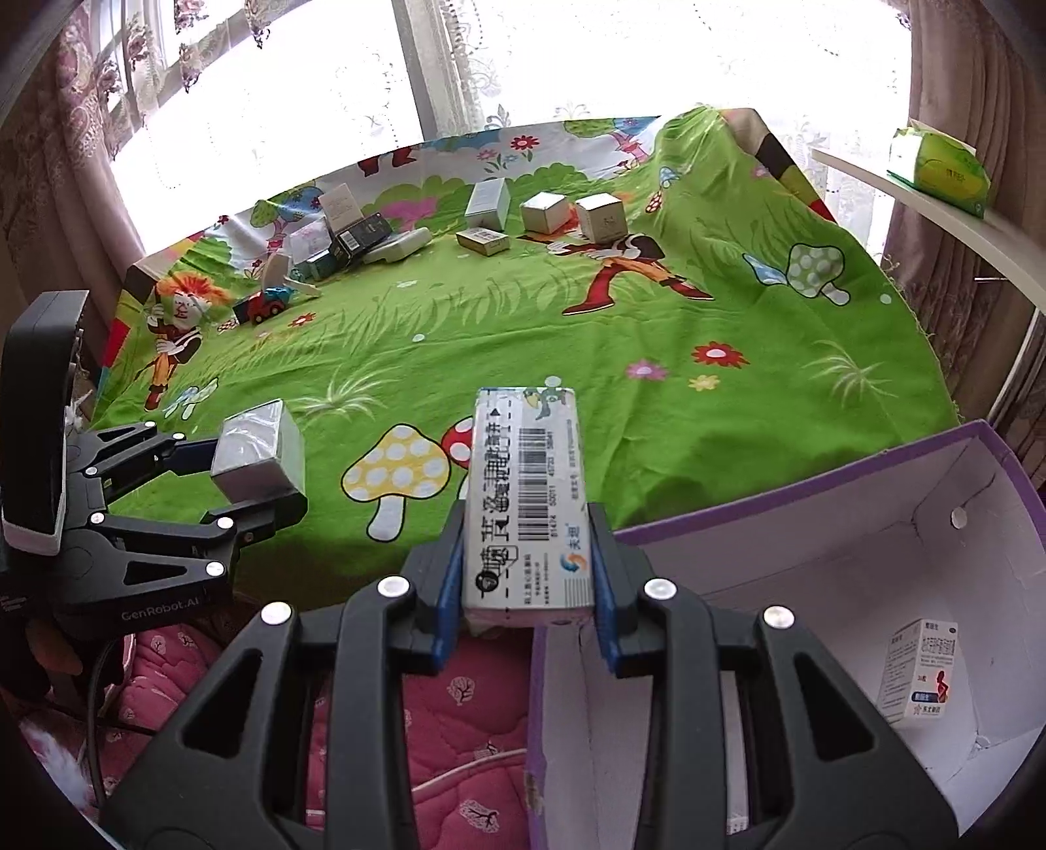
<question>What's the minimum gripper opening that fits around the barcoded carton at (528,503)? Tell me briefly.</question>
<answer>To grasp the barcoded carton at (528,503), the gripper must open about 3.3 cm.</answer>
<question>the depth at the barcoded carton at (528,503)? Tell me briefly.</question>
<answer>Relative to the camera, the barcoded carton at (528,503) sits at a depth of 10.6 cm.</answer>
